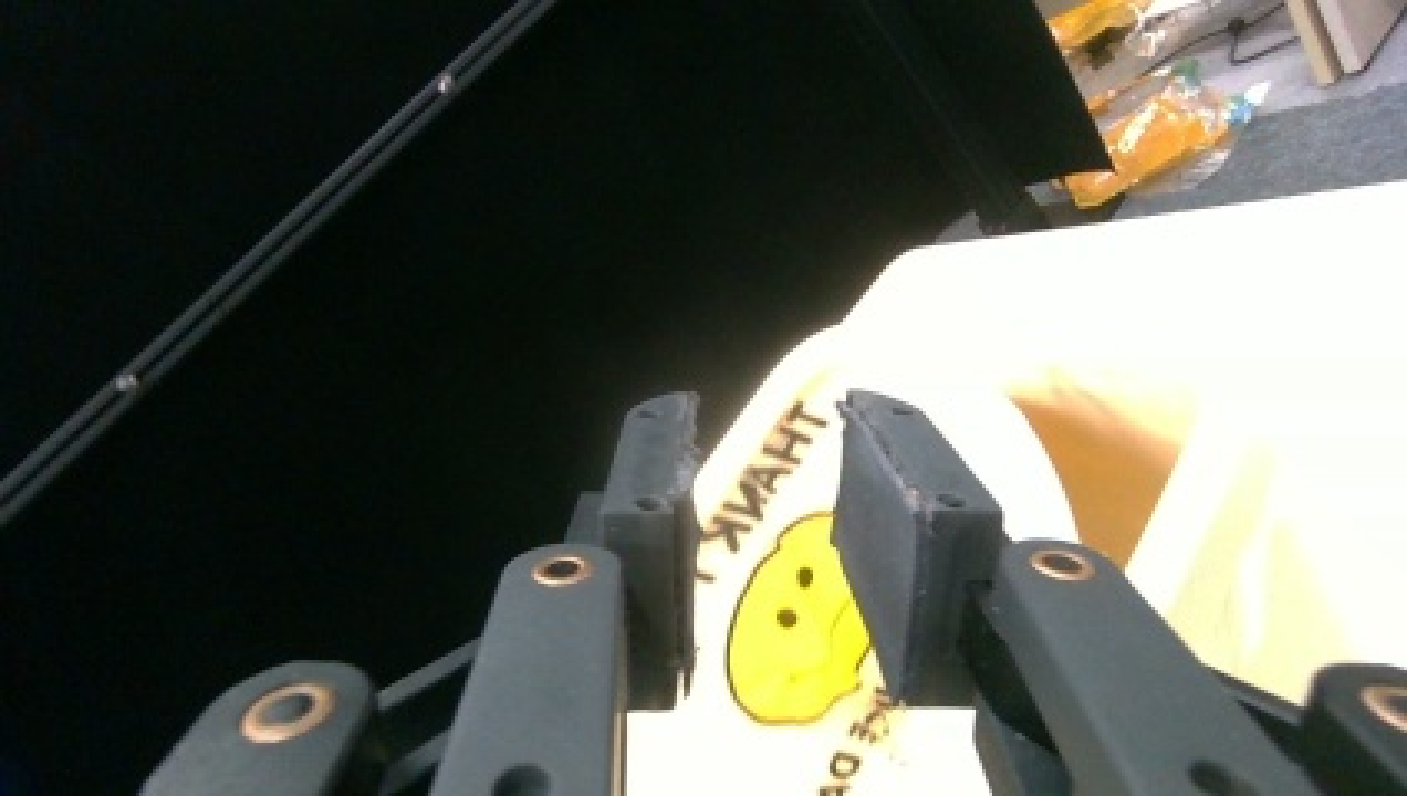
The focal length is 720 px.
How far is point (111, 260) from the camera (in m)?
0.977
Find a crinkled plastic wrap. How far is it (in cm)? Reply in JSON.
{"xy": [1169, 124], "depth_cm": 159.6}
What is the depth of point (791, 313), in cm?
147.0
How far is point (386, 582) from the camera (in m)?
1.185
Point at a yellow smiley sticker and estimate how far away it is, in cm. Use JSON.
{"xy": [798, 638], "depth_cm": 27.0}
